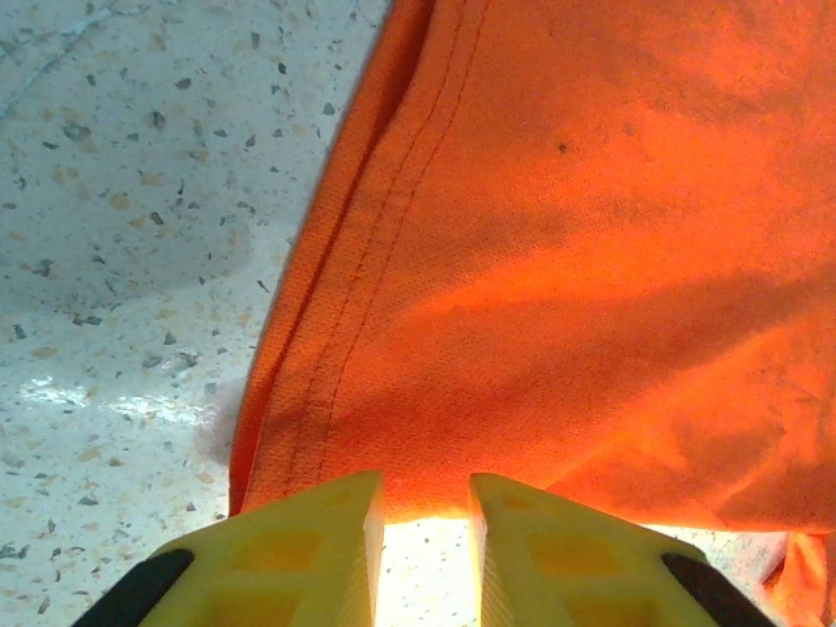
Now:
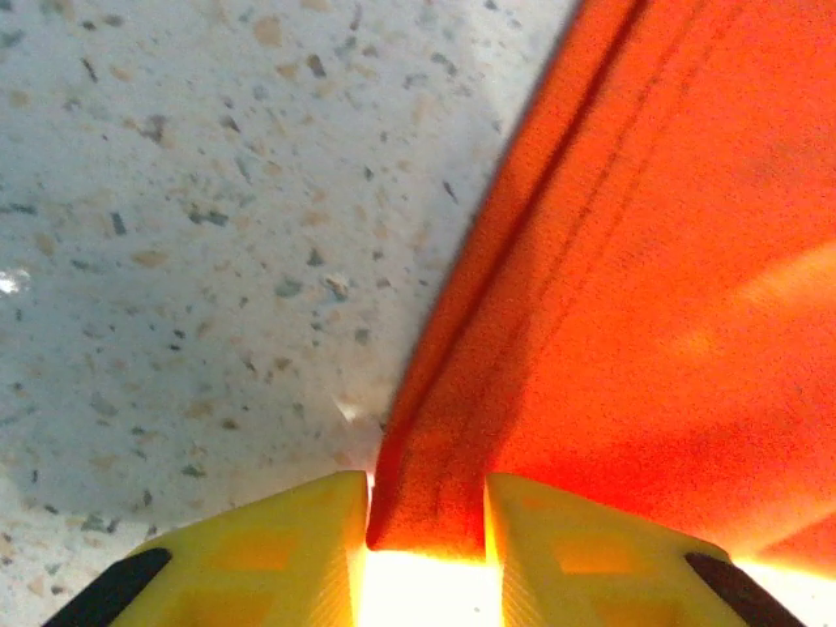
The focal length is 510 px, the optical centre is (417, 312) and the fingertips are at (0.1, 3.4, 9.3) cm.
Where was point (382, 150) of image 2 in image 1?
[209, 265]
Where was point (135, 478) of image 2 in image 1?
[40, 512]
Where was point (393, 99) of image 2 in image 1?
[214, 233]
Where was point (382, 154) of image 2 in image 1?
[210, 267]
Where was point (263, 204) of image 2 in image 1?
[127, 308]
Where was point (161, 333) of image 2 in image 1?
[56, 402]
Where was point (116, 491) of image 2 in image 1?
[25, 524]
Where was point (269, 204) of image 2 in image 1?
[132, 307]
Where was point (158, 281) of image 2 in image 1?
[52, 367]
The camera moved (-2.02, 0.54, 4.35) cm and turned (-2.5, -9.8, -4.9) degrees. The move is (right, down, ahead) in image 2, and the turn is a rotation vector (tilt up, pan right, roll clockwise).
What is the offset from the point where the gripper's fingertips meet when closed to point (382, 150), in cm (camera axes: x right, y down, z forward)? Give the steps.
Match in image 1: (209, 265)
Lens distortion: small
Corrected for the turn = (209, 265) rotated by (2.5, 9.8, 4.9) degrees = (309, 232)
Parallax in y = 232 − 150 = 82 px
Pixels from centre = 232 − 312 = -80 px
Depth = (focal length × move down − pixels from centre × move ahead) / parallax = (510 × 0.54 − (-80) × 4.35) / 82 = (275.4 − (-348)) / 82 = 623.4 / 82 = 7.6 cm
Right of the camera = (x − centre x) × depth / focal length = (382 − 417) × 7.6 / 510 = -0.5 cm
Down from the camera = (y − centre y) × depth / focal length = (150 − 312) × 7.6 / 510 = -2.4 cm
Offset = (right, down, depth) − fingertips = (-0.5, -2.4, 7.6) − (0.1, 3.4, 9.3) = (-0.6, -5.8, -1.7) cm
If I closed now, would that point be between the fingertips? no
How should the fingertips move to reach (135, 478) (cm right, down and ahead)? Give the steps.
Match in image 1: (40, 512)
Lens distortion: small
Corrected for the turn = (40, 512) rotated by (2.5, 9.8, 4.9) degrees = (152, 442)
Parallax in y = 442 − 478 = -36 px
Pixels from centre = 442 − 312 = 130 px
Depth = (focal length × move down − pixels from centre × move ahead) / parallax = (510 × 0.54 − 130 × 4.35) / (-36) = (275.4 − 565.5) / (-36) = -290.1 / (-36) = 8.1 cm
Right of the camera = (x − centre x) × depth / focal length = (135 − 417) × 8.1 / 510 = -4.5 cm
Down from the camera = (y − centre y) × depth / focal length = (478 − 312) × 8.1 / 510 = 2.6 cm
Offset = (right, down, depth) − fingertips = (-4.5, 2.6, 8.1) − (0.1, 3.4, 9.3) = (-4.6, -0.8, -1.2) cm
If I closed now, would that point be between the fingertips? maybe
